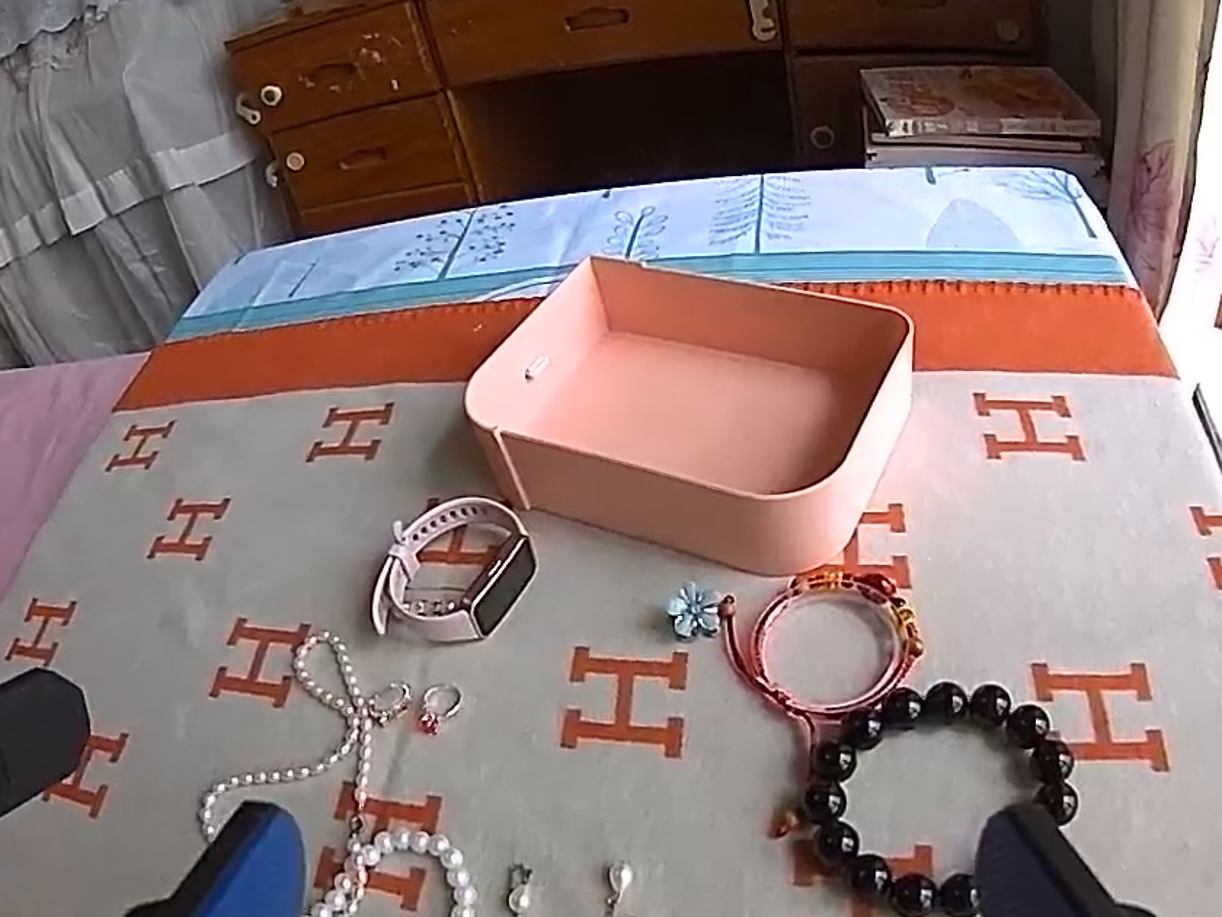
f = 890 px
Query: which way does the white watch need to move to get to the pink tray @ (706,417)? left or right?
Result: right
Query: Looking at the picture, is the tiny blue flower down or up from the pink tray @ (706,417)? Just say which.
Result: down
Query: is the white watch less than 150 mm across
Return a boolean.
Result: true
Query: Taking the white watch as reference, does the tiny blue flower lie to the right or left of it in the picture?
Result: right
Query: in the photo, does the pink tray @ (706,417) have to go down or up to get to the white watch?
Result: down
